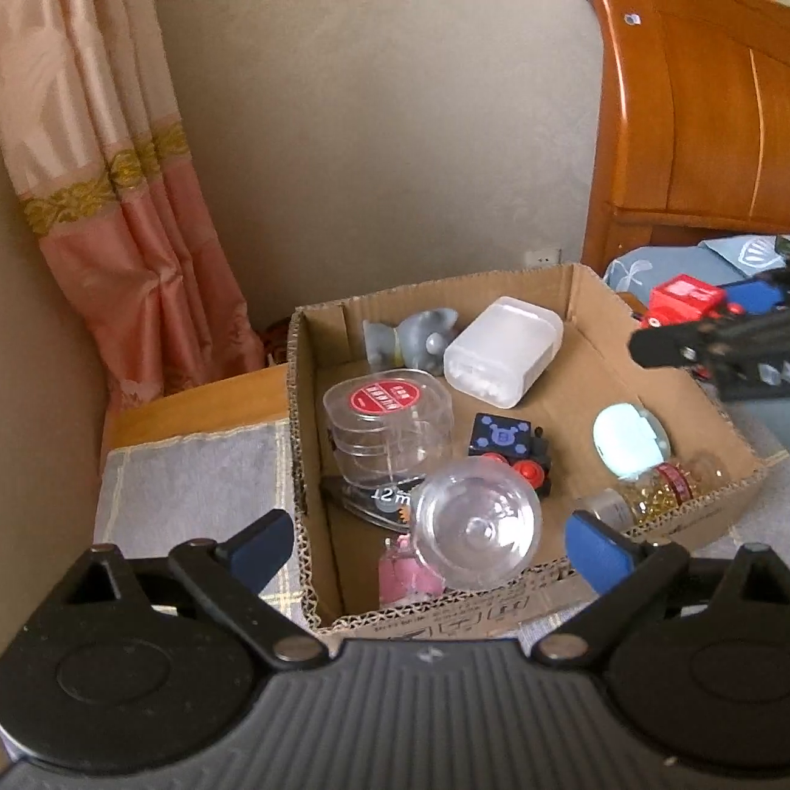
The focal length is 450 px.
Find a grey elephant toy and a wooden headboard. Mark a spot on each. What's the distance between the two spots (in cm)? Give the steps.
Grey elephant toy: pixel (420, 341), depth ≈ 33.0 cm
Wooden headboard: pixel (744, 116), depth ≈ 58.8 cm
Difference across the image ≈ 81.8 cm
Depth difference = 58.8 - 33.0 = 25.8 cm
Distance = √(difference across the image² + depth difference²) = √(81.8² + 25.8²) = 85.8 cm
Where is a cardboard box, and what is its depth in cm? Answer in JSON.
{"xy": [592, 374], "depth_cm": 35.7}
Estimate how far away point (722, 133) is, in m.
0.607
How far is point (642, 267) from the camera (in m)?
0.703
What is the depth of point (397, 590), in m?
0.220
